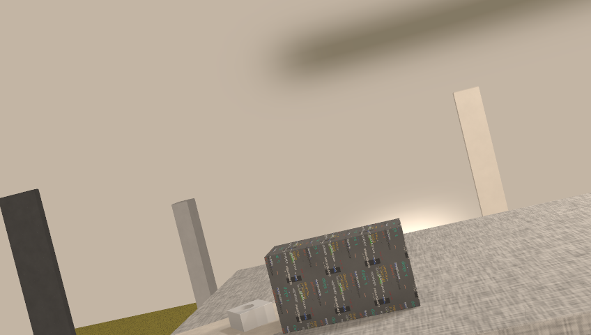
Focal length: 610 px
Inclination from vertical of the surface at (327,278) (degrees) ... 0°
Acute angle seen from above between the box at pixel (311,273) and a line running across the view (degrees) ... 8°
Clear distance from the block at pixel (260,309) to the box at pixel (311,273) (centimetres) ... 3 cm
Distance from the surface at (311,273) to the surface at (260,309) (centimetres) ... 15 cm
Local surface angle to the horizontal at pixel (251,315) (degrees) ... 89°
